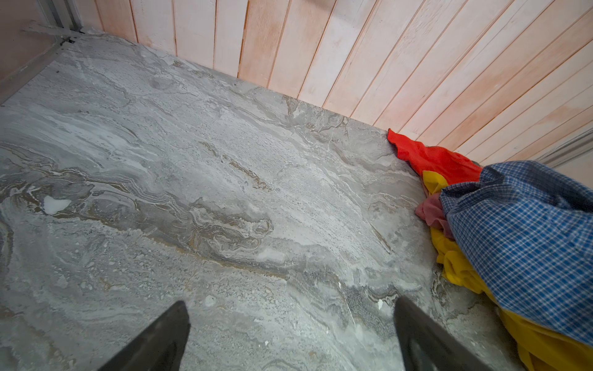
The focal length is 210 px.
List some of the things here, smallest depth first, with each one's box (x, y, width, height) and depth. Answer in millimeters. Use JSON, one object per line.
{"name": "pink cloth", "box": [415, 192, 39, 49], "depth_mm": 380}
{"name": "red cloth", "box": [387, 129, 95, 56], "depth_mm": 468}

